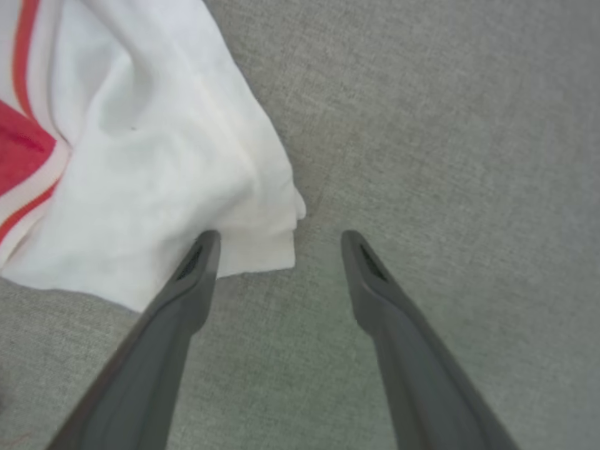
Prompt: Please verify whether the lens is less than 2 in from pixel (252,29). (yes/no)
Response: no

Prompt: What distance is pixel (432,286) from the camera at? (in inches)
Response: 5 in

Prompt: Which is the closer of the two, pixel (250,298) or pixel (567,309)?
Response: pixel (250,298)

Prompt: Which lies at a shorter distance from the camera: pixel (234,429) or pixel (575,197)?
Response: pixel (234,429)

